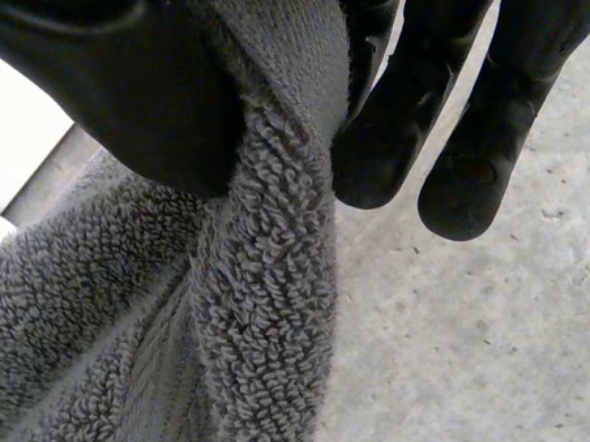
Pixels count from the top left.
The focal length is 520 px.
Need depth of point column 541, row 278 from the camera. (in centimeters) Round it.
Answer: 63 centimeters
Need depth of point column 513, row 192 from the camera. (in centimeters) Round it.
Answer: 67 centimeters
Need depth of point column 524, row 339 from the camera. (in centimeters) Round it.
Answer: 62 centimeters
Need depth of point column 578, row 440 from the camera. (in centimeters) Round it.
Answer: 57 centimeters
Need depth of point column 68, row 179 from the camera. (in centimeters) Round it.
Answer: 95 centimeters
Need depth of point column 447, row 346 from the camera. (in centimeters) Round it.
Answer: 65 centimeters
